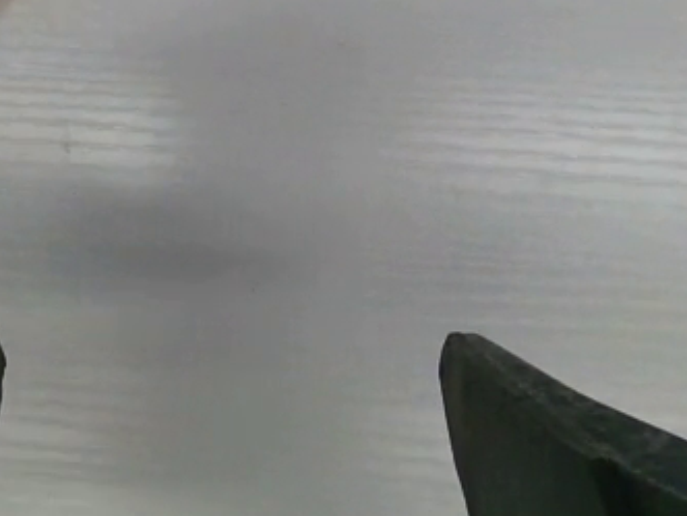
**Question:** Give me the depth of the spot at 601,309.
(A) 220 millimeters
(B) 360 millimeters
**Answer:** A

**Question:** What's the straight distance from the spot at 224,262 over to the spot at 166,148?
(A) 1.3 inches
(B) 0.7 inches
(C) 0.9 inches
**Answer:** A

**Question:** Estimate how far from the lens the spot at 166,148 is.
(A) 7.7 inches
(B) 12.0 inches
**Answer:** A

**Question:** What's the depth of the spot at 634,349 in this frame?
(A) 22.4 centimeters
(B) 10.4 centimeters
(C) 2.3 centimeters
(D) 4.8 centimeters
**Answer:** A

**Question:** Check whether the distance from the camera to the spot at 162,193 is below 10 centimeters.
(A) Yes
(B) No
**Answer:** B

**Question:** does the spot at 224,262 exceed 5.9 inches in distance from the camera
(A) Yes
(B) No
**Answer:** A

